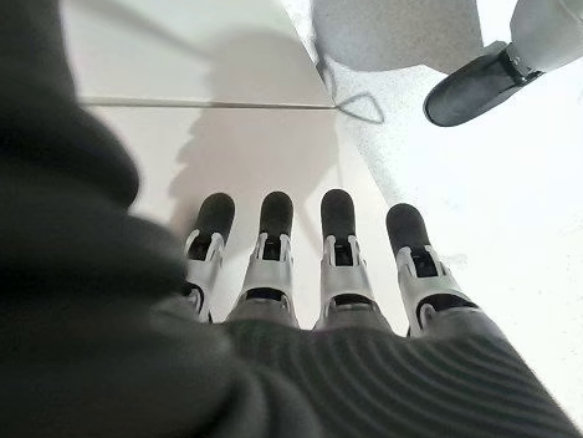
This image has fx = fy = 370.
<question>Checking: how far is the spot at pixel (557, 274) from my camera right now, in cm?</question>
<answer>50.5 cm</answer>
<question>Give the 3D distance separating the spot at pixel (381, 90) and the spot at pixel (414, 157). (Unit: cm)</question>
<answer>10.4 cm</answer>
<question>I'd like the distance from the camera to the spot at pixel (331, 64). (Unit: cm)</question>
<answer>52.0 cm</answer>
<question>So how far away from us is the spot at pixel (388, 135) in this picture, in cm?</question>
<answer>52.2 cm</answer>
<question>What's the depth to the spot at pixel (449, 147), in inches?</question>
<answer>19.8 in</answer>
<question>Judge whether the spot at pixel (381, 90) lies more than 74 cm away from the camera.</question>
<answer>nope</answer>
